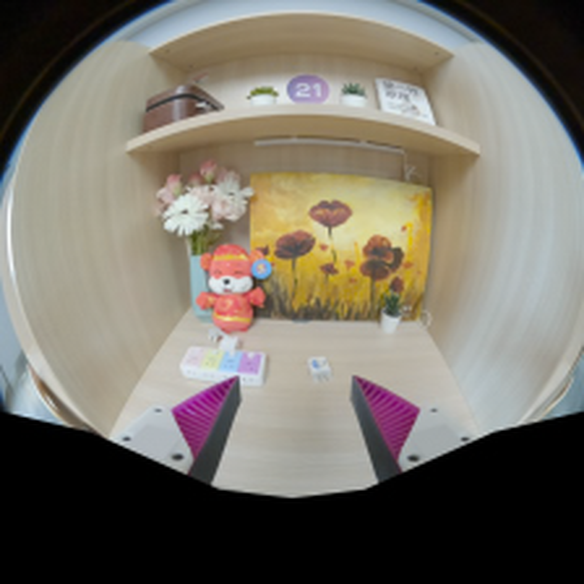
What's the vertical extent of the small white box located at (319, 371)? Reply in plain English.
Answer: Its top is 23 millimetres up.
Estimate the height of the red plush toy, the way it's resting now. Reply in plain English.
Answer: It's 211 millimetres tall.
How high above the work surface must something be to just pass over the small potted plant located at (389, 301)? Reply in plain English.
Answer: It reaches 118 millimetres.
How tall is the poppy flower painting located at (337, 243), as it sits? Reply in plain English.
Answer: I'd say 383 millimetres.
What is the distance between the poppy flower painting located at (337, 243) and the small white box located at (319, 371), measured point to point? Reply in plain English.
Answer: 319 millimetres or so.
